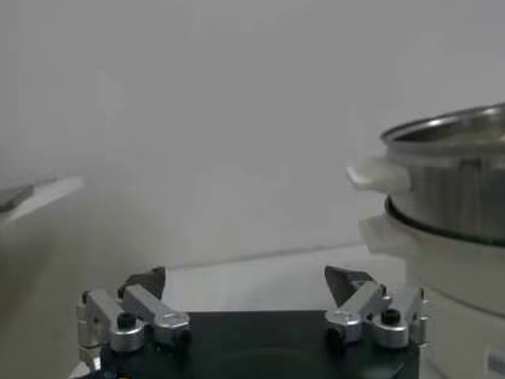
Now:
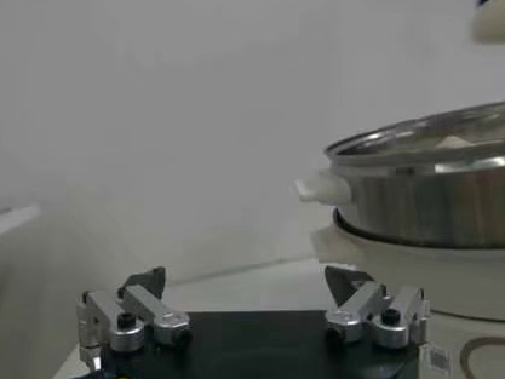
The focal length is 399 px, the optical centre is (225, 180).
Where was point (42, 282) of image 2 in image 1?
[84, 253]
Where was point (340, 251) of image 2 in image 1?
[393, 242]
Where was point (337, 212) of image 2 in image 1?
[389, 201]
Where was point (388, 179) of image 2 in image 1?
[451, 170]
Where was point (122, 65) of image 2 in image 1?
[170, 42]
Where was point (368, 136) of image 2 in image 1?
[429, 122]
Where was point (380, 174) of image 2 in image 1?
[443, 165]
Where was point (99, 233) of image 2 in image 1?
[140, 208]
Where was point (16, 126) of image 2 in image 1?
[64, 99]
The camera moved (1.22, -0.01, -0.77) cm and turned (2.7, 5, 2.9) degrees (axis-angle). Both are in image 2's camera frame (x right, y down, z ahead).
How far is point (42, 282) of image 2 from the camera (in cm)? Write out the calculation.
In image 1: (84, 253)
Lens distortion: small
Without the rotation = (84, 253) rotated by (-2.7, -5, -2.9) degrees = (46, 284)
Disparity in x = 46 - 42 = 4 px, too small to triangulate
Depth ≈ 76.7 cm
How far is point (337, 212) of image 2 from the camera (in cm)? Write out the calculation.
In image 1: (389, 201)
Lens distortion: small
Without the rotation = (389, 201) rotated by (-2.7, -5, -2.9) degrees = (351, 212)
Disparity in x = 351 - 337 = 14 px
Pixels from centre = 351 - 225 = 126 px
Depth = (focal length · move right - pixels from centre · move ahead) / disparity = (399 · 1.22 - 126 · (-0.77)) / 14 = (486.78 - (-97.02)) / 14 = 583.8 / 14 = 41.7 cm
